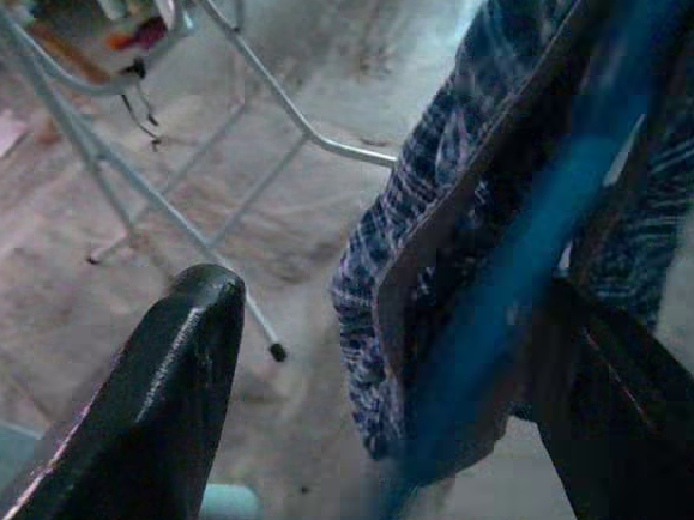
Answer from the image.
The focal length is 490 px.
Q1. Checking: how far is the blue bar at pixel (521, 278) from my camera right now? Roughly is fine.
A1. Depth: 9 cm.

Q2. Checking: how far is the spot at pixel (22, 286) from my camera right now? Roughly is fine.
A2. Depth: 118 cm.

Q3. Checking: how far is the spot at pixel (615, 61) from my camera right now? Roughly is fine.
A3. Depth: 8 cm.

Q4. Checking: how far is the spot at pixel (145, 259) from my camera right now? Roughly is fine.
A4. Depth: 113 cm.

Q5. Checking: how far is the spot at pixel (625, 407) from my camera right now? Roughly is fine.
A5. Depth: 6 cm.

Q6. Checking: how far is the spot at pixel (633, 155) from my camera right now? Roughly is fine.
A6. Depth: 8 cm.

